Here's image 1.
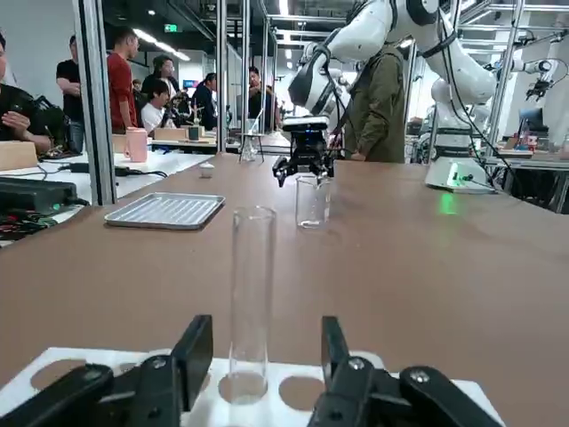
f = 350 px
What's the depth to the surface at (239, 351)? 0.164 metres
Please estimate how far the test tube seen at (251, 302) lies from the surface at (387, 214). 0.731 metres
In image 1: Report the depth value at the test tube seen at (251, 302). 0.156 metres
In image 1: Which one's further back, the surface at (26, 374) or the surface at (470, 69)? the surface at (470, 69)
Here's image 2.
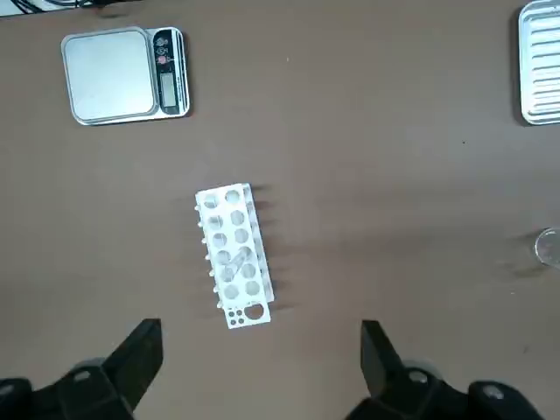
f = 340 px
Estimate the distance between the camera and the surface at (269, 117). 0.595 metres
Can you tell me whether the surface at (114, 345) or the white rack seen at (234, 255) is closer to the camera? the white rack seen at (234, 255)
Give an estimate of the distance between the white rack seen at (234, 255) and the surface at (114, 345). 0.334 metres
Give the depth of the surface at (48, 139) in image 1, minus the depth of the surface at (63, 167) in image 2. 0.994 metres
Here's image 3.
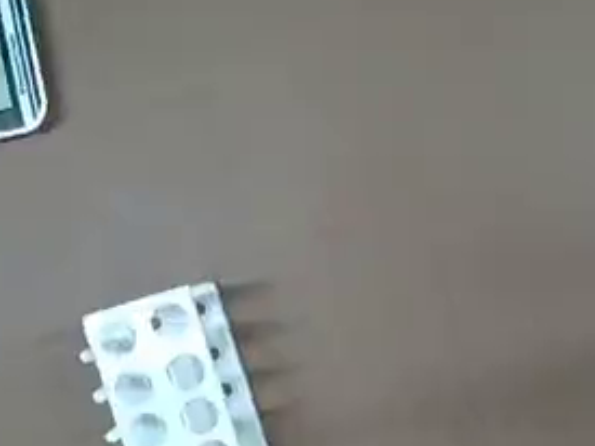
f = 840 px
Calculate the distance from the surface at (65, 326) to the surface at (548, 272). 0.351 metres
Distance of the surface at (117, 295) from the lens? 0.615 metres
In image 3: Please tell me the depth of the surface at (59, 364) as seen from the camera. 0.617 metres
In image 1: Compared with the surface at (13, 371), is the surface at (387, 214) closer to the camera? no
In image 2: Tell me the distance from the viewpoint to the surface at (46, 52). 0.596 metres
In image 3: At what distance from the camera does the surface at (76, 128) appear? 0.621 metres
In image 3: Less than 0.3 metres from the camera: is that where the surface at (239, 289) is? no
